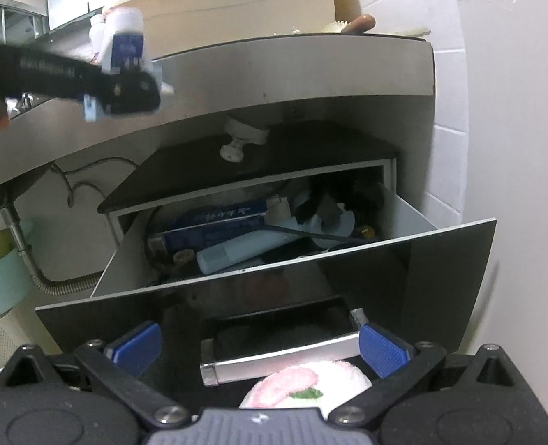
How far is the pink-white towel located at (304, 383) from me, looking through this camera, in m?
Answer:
I'd estimate 0.198 m.
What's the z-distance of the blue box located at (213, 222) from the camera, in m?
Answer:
0.499 m.
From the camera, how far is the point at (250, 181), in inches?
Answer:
Its depth is about 16.9 in.
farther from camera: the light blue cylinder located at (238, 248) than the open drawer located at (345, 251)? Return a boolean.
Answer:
true
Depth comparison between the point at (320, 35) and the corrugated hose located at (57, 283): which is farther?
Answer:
The corrugated hose located at (57, 283) is further away.
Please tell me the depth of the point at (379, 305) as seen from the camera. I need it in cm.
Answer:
Its depth is about 25.9 cm.
